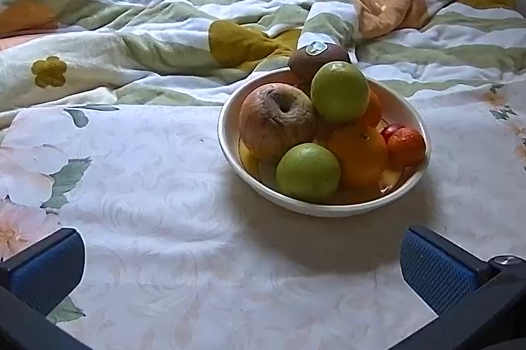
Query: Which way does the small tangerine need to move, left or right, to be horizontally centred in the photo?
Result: left
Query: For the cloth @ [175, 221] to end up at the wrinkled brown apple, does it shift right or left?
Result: right
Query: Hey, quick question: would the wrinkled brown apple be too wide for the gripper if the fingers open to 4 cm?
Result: yes
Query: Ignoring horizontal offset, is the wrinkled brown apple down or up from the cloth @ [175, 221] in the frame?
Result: up
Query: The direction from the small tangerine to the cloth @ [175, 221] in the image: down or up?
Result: down
